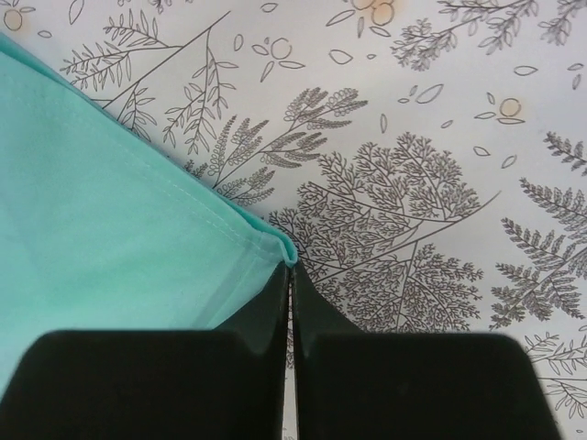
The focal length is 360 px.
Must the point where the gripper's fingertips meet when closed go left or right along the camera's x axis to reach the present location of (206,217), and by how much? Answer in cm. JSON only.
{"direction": "left", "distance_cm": 3.8}

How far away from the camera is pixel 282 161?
0.515 feet

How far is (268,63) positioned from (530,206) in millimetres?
125

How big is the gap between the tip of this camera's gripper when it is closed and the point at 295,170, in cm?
4.3

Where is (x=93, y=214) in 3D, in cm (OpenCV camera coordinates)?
(-9.5, -0.4, 16.9)

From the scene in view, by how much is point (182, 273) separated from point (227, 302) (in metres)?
0.027

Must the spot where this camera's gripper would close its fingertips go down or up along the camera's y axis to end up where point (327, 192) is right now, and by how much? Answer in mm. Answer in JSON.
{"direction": "up", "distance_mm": 33}

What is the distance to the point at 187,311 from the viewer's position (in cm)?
18.2

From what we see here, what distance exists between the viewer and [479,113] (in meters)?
0.143

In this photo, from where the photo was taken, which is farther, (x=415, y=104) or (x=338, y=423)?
(x=415, y=104)

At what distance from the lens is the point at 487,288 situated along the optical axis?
0.163 metres

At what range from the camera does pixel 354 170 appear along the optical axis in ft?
0.508

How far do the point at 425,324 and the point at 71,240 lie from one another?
0.176m

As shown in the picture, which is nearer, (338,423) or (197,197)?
(338,423)

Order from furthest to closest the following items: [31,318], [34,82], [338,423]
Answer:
[31,318] → [34,82] → [338,423]

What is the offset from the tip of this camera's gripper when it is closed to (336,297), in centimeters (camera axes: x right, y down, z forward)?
(2.2, 1.6, 2.3)

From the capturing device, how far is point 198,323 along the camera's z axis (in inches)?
7.23

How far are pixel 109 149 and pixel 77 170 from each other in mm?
19

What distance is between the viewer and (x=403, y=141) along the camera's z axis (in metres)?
0.149

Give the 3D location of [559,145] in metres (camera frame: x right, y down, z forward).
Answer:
(0.107, -0.032, 0.143)

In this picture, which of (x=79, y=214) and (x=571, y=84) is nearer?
(x=571, y=84)

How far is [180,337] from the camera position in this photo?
34mm

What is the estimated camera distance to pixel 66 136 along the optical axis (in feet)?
0.532

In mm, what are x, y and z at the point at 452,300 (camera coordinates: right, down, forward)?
(74, 35, 167)

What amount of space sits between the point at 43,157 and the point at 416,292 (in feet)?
0.606

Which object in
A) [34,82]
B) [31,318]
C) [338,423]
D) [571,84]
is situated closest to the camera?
[338,423]
